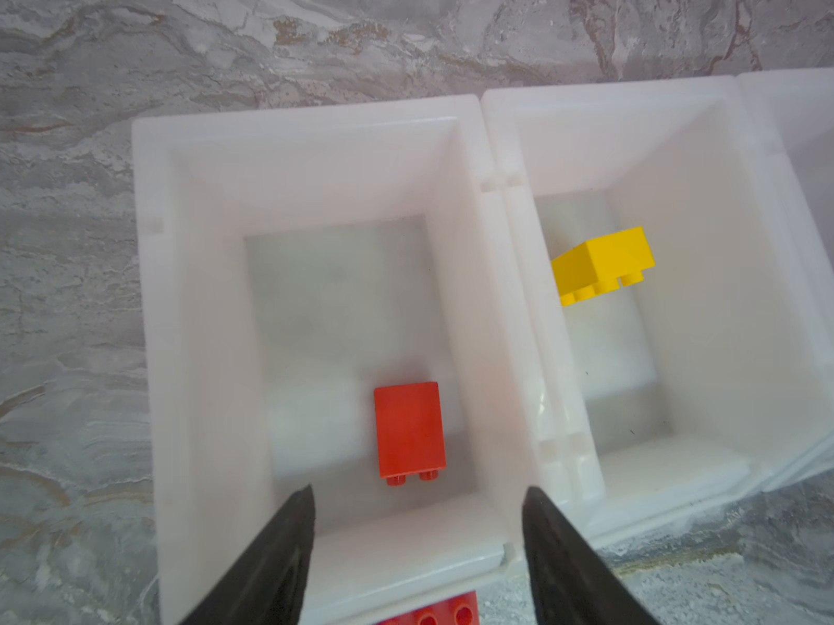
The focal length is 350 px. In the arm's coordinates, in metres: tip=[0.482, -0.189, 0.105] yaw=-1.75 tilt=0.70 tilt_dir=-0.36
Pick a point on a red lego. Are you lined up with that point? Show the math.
Red lego: pixel (407, 407)
Going straight down, the gripper lands at: (392, 459)
Error right in the image ≈ 0.007 m
Error up in the image ≈ 0.023 m
Image right, in the arm's axes = (cos(yaw), sin(yaw)) = (cos(-1.75), sin(-1.75)) = (-0.178, -0.984)
Image up, in the arm's axes = (-sin(yaw), cos(yaw)) = (0.984, -0.178)
Move = error right × image right + error up × image up = 0.007 × (-0.178, -0.984) + 0.023 × (0.984, -0.178) = (0.021, -0.011) m
Goal = tip + move = (0.482, -0.189) + (0.021, -0.011) = (0.503, -0.200) m
Distance to move = √(0.021² + (-0.011)²) = 0.024 m
Lined up (within 0.02 m)? 0.024 ≥ 0.02, so no
